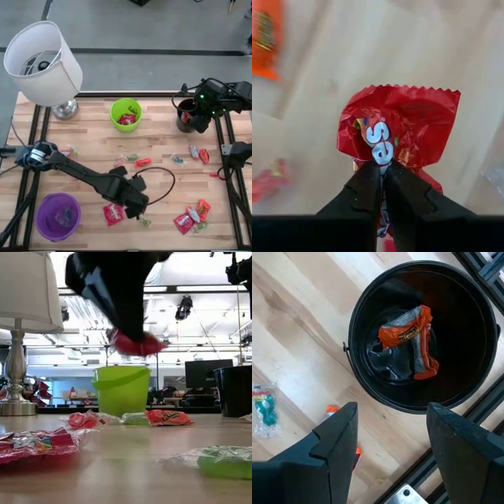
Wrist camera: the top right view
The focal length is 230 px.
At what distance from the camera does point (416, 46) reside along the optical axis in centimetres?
20.0

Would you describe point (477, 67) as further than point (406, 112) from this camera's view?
Yes

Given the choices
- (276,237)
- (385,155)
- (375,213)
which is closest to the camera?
(276,237)

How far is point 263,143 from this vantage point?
20.0 centimetres

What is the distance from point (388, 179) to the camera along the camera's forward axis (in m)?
0.09

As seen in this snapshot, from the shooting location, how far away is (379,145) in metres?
0.10

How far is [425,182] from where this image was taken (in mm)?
79

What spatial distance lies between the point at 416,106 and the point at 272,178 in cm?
14.9

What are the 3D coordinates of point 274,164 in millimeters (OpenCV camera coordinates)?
(-94, 35, 199)

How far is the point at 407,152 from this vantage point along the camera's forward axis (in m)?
0.11

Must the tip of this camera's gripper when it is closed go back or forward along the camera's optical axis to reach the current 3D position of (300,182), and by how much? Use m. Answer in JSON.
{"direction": "forward", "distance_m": 0.089}

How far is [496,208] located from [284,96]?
0.21 metres

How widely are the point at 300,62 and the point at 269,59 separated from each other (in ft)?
0.09

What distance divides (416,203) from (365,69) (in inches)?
6.10

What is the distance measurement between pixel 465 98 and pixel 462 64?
0.097ft

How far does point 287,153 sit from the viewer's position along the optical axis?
0.655 ft

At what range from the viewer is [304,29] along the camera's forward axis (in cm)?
20.2

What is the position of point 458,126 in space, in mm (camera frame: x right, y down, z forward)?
(68, 0, 198)

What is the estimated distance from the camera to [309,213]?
0.20 metres

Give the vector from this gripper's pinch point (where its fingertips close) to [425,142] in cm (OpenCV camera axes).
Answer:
(2.2, -1.2, 0.5)

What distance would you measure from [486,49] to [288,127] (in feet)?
0.61

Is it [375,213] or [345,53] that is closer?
[375,213]

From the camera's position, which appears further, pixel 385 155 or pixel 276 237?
pixel 385 155

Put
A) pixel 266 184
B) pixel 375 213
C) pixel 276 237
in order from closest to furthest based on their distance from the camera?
1. pixel 276 237
2. pixel 375 213
3. pixel 266 184

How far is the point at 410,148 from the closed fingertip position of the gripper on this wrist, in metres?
0.02

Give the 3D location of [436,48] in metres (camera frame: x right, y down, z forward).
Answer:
(0.050, -0.067, 0.200)

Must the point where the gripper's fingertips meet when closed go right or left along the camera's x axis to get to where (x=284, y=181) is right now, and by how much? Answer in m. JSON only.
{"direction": "left", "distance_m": 0.085}
